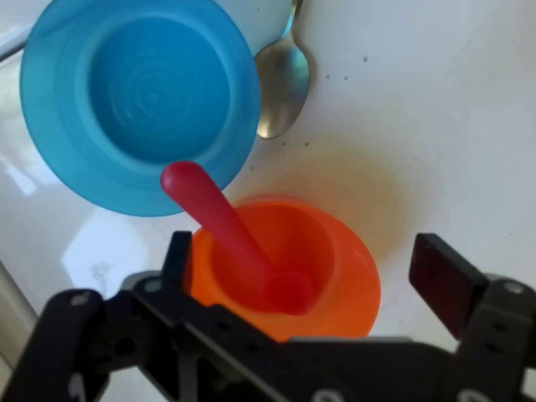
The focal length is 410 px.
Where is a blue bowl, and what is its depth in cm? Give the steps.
Position in the image: (58, 111)
Edges: (22, 108), (259, 108)
Size in the image = 259 − 22 = 237 px
True size ≈ 12.0 cm
Depth = focal length × true size / size in the image = 410 × 12.0 / 237 = 20.8 cm
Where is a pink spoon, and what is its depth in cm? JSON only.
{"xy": [233, 234], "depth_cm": 20.9}
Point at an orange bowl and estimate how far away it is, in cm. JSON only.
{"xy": [357, 273], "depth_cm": 24.1}
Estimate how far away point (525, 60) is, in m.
0.217
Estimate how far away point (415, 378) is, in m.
0.084
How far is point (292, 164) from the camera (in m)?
0.250
